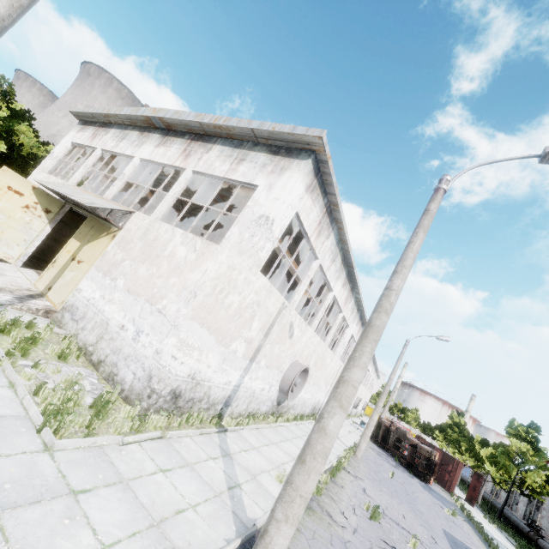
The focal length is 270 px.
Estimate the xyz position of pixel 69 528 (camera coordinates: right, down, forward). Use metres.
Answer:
(-2.80, 3.47, 3.75)

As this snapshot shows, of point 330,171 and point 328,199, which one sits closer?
point 330,171

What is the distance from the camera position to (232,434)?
1012cm

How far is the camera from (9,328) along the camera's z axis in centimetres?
757

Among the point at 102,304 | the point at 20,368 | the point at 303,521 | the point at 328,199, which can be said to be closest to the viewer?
the point at 20,368

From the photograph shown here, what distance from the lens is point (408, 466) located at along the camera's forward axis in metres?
25.9

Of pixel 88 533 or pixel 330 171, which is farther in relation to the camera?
pixel 330 171

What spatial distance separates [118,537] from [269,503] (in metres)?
4.32

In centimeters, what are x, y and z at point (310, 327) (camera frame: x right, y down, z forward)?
(199, 295, 1538)

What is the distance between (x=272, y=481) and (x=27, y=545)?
6.48 metres

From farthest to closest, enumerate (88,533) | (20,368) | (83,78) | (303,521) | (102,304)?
1. (83,78)
2. (102,304)
3. (303,521)
4. (20,368)
5. (88,533)

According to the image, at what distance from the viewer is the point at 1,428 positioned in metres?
4.66

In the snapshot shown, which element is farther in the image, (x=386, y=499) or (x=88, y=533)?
(x=386, y=499)

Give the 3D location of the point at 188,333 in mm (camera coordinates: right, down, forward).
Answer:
(-2547, 1736, 8109)

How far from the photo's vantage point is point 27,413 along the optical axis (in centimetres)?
533

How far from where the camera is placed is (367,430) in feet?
62.3

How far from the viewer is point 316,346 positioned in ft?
57.6

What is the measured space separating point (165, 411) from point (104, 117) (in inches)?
700

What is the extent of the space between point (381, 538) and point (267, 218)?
1097 cm

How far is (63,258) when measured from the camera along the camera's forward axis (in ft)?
39.9

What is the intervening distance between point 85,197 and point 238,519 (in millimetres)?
12699

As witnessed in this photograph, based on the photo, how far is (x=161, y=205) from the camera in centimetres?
1132

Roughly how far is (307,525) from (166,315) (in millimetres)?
6952
